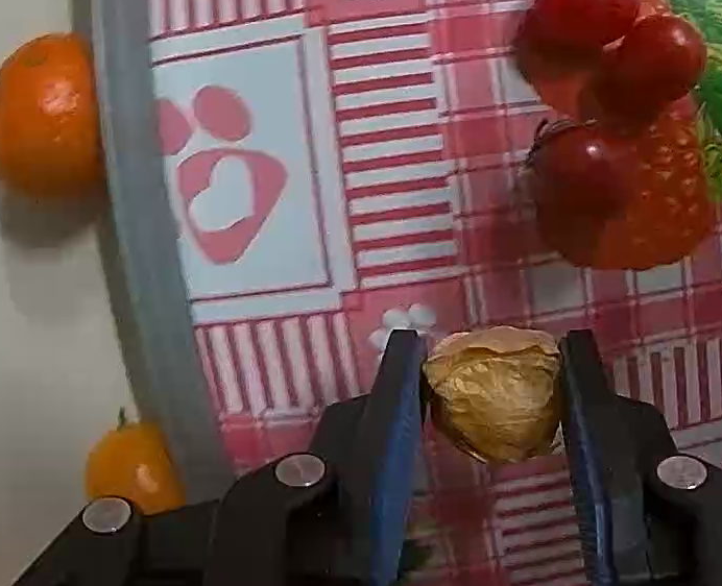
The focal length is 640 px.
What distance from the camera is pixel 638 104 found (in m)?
0.14

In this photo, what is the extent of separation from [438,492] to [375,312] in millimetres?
52

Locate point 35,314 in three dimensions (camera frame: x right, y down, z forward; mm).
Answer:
(-91, 9, 164)

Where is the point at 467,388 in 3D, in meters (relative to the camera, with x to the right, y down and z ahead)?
(0.018, 0.017, 0.111)

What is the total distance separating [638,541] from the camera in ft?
0.23

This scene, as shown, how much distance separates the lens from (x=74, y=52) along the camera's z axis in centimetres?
12.5

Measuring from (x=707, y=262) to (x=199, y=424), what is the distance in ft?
0.44

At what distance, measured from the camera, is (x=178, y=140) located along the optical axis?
156mm

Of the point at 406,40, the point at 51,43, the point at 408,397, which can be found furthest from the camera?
the point at 406,40

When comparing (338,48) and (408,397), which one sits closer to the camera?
(408,397)

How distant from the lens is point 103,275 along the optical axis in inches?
6.33

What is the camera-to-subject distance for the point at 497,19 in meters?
0.14

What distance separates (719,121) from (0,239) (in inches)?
7.80

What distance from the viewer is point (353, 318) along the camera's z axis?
0.523 ft

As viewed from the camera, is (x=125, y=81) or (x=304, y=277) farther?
(x=304, y=277)

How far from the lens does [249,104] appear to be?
15.3 centimetres

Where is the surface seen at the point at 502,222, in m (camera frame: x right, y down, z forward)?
(0.034, -0.017, 0.152)

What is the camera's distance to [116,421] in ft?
0.55

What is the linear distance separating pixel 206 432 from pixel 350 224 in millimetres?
63

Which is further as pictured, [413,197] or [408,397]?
[413,197]

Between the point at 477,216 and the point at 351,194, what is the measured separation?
0.03 meters

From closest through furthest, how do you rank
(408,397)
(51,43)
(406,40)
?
(408,397)
(51,43)
(406,40)

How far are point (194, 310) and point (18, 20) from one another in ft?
0.31
